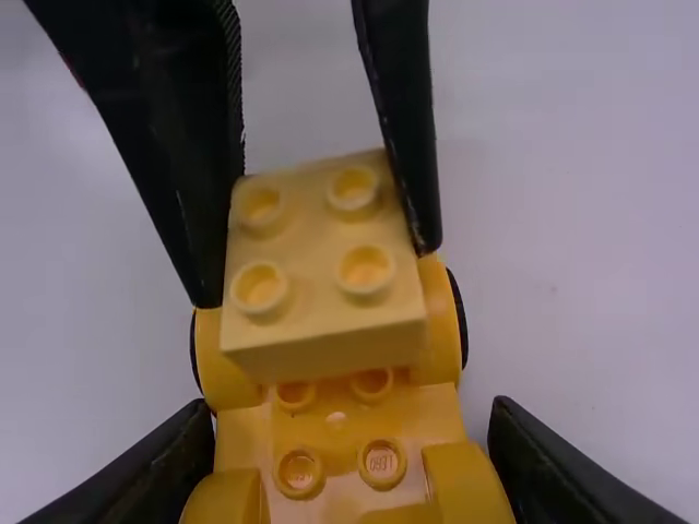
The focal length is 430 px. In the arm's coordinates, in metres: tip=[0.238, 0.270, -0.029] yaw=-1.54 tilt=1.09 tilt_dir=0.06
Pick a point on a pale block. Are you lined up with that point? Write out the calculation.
Pale block: pixel (318, 246)
Where the gripper would land if it went straight down: (353, 424)
Error right in the image: about -0.003 m
Error up in the image: about 0.020 m
Image right, in the arm's axes = (cos(yaw), sin(yaw)) = (cos(-1.54), sin(-1.54)) = (0.031, -1.000)
Image up, in the arm's axes = (-sin(yaw), cos(yaw)) = (1.000, 0.031)
Move = error right * image right + error up * image up = -0.003 * (0.031, -1.000) + 0.020 * (1.000, 0.031) = (0.020, 0.004) m
Target = tip + move = (0.238, 0.270) + (0.020, 0.004) = (0.258, 0.274) m
Distance to move = sqrt(0.020^2 + 0.004^2) = 0.02040 m
Lined up (within 0.02 m)? 0.02040 >= 0.02, so no
